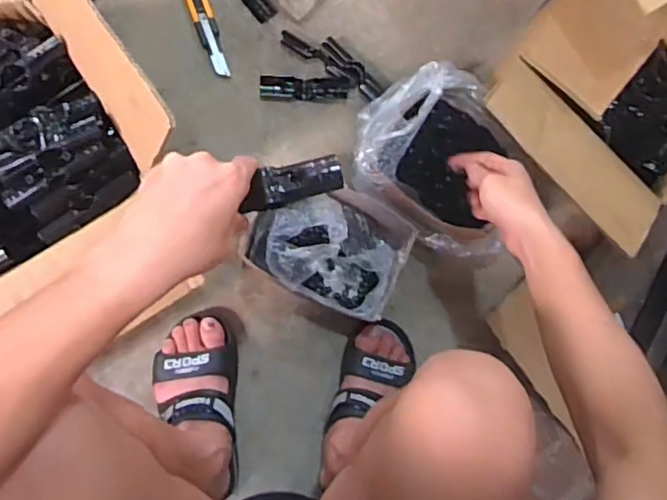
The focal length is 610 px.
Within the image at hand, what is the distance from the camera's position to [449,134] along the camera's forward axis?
0.864m

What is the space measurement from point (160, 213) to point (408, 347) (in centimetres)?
53.9

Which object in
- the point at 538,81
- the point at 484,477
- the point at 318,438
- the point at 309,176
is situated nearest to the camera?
the point at 484,477

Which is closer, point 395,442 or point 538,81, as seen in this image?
point 395,442

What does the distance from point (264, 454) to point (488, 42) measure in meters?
0.689

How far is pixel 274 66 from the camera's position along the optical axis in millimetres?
899

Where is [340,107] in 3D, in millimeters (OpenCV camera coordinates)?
(11, -212, 905)

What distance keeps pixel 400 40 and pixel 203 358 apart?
0.547 m

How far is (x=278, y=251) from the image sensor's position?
0.777 metres

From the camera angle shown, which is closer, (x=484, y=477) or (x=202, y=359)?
(x=484, y=477)

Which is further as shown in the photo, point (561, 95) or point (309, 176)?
point (561, 95)

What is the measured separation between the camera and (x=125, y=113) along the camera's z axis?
0.682 m

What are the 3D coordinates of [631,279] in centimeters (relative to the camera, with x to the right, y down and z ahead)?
(46.7, 4.7, 95.9)

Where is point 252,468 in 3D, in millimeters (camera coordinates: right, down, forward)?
(-113, 305, 848)

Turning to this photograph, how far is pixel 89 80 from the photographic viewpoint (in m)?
0.709

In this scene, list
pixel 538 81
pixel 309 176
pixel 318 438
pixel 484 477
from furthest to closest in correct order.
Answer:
pixel 318 438 → pixel 538 81 → pixel 309 176 → pixel 484 477

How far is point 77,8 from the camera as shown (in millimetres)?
632

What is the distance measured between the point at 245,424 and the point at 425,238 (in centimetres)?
36.1

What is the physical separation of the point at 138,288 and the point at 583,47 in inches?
27.17

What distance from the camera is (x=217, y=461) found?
73.1 cm

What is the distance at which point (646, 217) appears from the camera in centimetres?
76.9

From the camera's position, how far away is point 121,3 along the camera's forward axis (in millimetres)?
872

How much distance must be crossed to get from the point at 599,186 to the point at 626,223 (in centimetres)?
5.5
